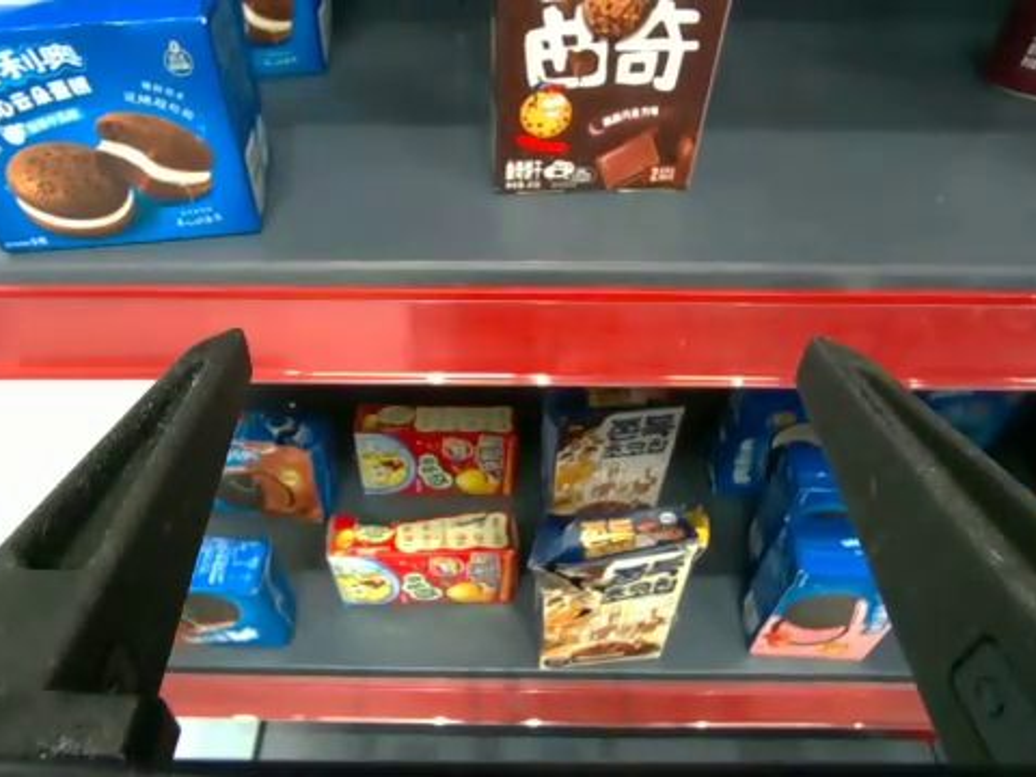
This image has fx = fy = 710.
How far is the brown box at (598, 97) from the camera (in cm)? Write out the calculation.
Actual span ≈ 9.1 cm
Edge pixels: (495, 97), (709, 97)
Apparent span = 709 - 495 = 214 px
Depth = focal length · actual span / apparent span = 710 · 9.1 / 214 = 30.2 cm
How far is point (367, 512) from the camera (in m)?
0.684
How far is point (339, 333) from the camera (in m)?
0.297
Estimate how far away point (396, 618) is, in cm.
62.8
